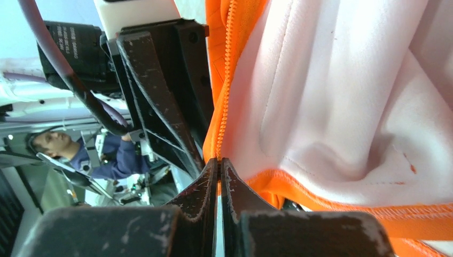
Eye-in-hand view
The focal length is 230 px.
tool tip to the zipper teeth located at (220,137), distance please Roughly 1.6cm
